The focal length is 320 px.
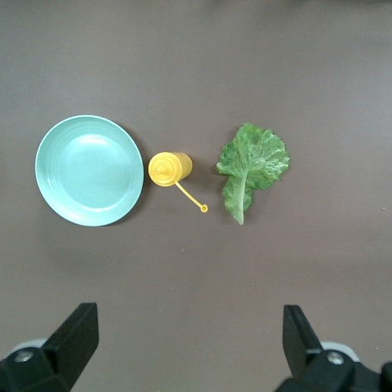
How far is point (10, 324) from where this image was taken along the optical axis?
2.190 ft

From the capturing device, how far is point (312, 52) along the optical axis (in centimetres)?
52.9

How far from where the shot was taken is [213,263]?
604 millimetres

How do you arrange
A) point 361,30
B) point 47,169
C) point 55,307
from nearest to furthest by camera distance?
point 361,30 → point 47,169 → point 55,307

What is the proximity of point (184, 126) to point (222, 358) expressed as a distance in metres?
0.464

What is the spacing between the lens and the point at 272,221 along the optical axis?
580 millimetres

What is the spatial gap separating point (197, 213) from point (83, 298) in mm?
290

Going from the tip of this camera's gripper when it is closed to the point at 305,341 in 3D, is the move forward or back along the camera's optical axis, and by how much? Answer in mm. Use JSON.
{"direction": "back", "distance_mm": 51}

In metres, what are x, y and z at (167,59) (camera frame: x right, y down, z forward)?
(-0.050, -0.240, 0.556)

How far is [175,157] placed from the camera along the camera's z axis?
44.5 centimetres

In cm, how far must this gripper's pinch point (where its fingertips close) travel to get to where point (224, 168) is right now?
41.2

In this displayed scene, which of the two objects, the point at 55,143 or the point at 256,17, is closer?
the point at 256,17

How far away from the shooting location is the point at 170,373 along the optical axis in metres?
0.647

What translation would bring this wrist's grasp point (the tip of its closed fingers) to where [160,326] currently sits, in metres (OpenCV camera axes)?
(-0.069, 0.200, 0.470)

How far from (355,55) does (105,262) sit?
0.590 m

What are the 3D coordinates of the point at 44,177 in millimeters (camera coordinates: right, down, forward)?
(-275, -34, 590)

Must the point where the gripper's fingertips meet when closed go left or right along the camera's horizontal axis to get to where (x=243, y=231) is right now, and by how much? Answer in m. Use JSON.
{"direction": "right", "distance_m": 0.090}

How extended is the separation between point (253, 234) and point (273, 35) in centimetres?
35.3

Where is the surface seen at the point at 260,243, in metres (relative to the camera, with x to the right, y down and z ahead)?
(0.121, 0.088, 0.589)

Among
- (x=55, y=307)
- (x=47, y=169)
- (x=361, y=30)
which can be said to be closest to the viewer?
(x=361, y=30)

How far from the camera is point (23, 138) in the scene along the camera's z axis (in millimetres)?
605

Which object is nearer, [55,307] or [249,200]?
[249,200]

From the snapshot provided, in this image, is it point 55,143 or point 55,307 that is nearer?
point 55,143

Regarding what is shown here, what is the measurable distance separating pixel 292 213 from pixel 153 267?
0.931 ft

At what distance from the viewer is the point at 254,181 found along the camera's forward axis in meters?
0.562

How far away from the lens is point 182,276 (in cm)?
61.4

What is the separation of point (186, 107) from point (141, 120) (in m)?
0.085
